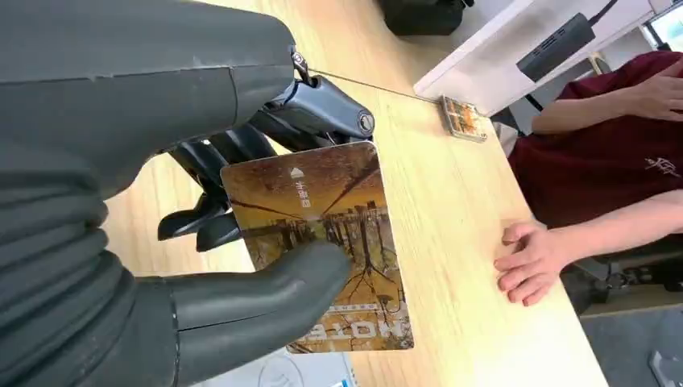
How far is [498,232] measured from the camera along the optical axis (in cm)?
45.7

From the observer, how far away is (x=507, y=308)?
395 mm

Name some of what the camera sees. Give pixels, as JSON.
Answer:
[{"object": "card", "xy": [322, 237]}]

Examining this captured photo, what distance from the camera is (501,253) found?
439 mm

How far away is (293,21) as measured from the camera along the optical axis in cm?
37.7
